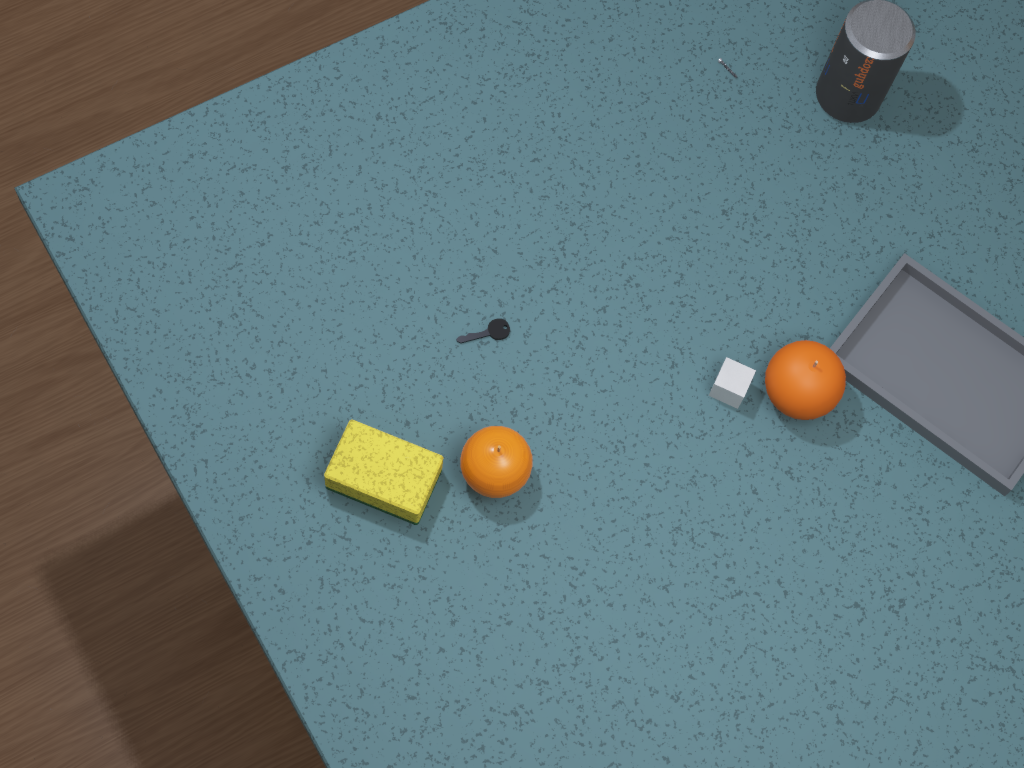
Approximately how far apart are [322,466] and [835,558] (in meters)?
0.46

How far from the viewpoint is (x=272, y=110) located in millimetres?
1611

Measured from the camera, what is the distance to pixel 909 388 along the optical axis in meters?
1.55

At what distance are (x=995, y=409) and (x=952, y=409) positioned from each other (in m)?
0.04

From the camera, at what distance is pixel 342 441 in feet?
4.78

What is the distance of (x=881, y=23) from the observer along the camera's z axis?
155.2 cm

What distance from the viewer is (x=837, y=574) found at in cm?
148.1

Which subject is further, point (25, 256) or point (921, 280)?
point (25, 256)

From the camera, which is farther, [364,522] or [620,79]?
[620,79]

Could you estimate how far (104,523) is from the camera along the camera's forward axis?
2.31 meters

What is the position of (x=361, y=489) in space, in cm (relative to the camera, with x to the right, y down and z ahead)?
(-12.9, 9.0, 144.1)

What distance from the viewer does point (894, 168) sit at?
1637 millimetres

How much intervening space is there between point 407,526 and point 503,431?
0.12 m

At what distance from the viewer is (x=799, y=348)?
149.2cm

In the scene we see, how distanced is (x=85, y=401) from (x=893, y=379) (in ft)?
4.13

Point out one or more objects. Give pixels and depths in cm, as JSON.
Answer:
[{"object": "key", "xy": [491, 331], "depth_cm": 153.9}, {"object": "tray", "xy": [941, 370], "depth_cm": 155.8}]

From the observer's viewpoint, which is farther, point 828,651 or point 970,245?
point 970,245

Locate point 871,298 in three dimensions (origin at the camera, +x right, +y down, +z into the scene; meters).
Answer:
(0.334, -0.079, 1.563)
